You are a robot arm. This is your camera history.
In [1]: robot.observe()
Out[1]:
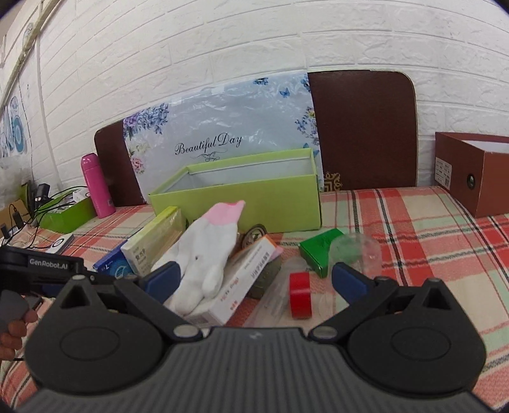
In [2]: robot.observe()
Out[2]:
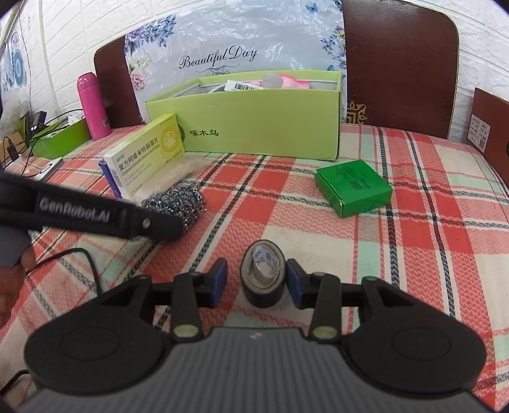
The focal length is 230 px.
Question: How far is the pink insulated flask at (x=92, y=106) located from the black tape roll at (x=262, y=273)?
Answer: 25.7 inches.

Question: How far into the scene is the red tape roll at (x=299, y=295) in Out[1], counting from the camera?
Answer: 7.9 inches.

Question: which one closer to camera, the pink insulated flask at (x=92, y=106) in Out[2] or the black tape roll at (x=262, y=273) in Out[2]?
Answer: The black tape roll.

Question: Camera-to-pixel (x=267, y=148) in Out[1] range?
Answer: 18.9 inches.

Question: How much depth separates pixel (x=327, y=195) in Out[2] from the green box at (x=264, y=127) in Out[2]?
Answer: 2.1 inches.

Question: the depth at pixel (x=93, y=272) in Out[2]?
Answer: 7.0 inches.

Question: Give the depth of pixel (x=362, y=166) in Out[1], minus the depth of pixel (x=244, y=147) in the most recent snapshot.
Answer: 5.2 inches.

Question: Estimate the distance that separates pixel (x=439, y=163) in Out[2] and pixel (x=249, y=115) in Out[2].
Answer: 10.5 inches.

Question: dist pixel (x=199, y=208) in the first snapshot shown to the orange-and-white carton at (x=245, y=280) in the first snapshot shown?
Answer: 7.8 inches.

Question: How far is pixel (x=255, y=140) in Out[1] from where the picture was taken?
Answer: 18.9 inches.

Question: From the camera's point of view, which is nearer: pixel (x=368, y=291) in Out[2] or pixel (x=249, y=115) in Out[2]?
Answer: Pixel (x=368, y=291) in Out[2].

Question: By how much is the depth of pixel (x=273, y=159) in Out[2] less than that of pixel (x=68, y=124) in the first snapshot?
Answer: 13.5 inches.

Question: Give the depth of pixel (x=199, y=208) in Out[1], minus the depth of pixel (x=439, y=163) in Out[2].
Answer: 5.2 inches.

